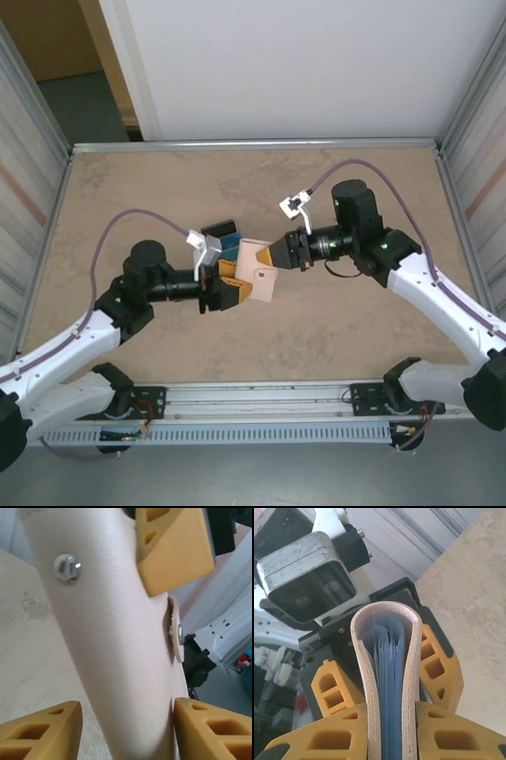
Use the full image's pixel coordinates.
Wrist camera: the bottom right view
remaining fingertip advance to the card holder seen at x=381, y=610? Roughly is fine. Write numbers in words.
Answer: One inch.
